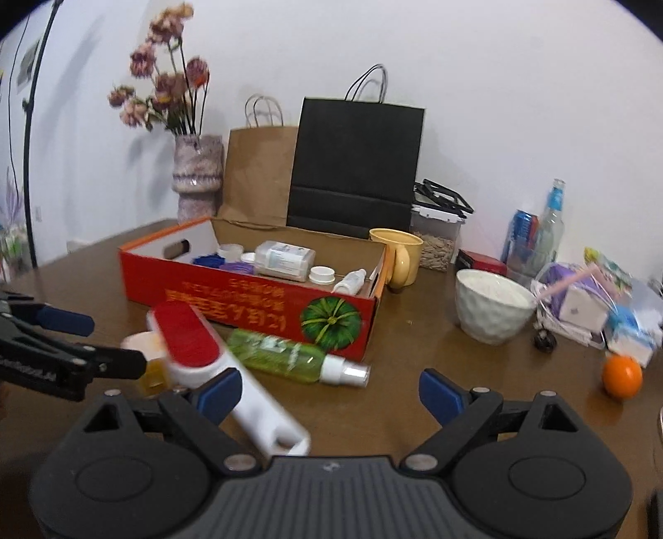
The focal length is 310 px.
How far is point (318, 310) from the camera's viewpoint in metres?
0.294

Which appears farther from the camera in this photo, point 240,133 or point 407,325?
point 240,133

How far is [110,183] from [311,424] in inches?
45.42

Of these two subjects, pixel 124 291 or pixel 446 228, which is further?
pixel 446 228

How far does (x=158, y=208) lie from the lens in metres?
0.856

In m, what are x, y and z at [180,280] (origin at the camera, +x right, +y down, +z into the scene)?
(-0.171, -0.020, 0.316)

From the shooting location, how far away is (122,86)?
55.0 cm

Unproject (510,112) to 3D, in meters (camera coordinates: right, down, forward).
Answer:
(0.411, -0.429, 0.529)

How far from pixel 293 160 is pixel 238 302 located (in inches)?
17.78

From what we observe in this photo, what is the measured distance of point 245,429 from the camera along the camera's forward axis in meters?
0.211

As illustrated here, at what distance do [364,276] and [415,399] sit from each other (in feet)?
0.781

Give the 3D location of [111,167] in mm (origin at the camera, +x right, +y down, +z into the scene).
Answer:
(-813, -480, 840)

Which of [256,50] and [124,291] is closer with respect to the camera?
[124,291]

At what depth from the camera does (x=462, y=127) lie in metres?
0.580

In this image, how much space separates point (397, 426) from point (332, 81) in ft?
2.376

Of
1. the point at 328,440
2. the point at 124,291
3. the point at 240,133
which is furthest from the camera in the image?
the point at 240,133

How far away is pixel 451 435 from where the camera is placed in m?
0.066

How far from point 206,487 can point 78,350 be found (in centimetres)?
13.3

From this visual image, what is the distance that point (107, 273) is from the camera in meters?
0.431

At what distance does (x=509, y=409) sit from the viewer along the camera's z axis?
0.265 ft

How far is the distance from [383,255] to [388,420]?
0.961 ft

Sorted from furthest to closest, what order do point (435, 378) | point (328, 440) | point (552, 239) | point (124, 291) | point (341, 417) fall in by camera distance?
point (552, 239), point (124, 291), point (341, 417), point (328, 440), point (435, 378)

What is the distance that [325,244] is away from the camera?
501mm
